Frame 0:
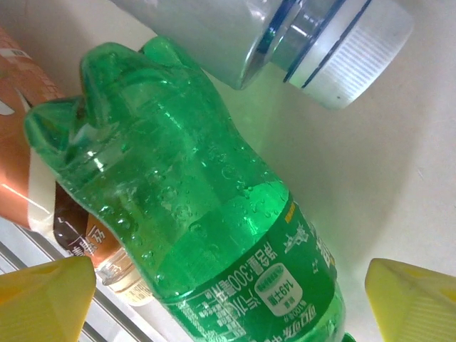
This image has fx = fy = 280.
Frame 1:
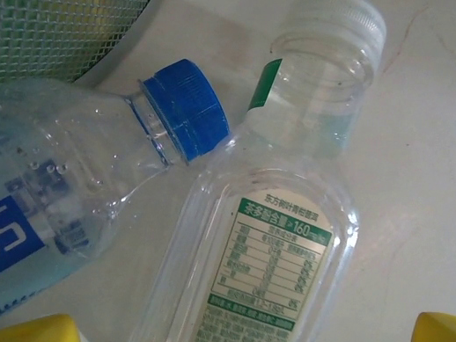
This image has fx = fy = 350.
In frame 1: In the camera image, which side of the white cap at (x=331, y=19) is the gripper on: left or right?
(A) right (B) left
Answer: (B)
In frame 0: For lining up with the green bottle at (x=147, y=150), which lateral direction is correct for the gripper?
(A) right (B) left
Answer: (B)
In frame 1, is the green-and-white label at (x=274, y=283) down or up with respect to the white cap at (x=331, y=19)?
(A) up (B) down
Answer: (B)
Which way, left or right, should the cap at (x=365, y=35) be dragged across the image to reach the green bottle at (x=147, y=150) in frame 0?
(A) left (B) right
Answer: (A)
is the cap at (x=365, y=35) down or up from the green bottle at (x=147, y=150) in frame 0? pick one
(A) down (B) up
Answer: (B)
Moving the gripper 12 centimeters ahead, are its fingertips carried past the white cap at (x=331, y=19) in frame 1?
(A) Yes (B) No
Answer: (A)
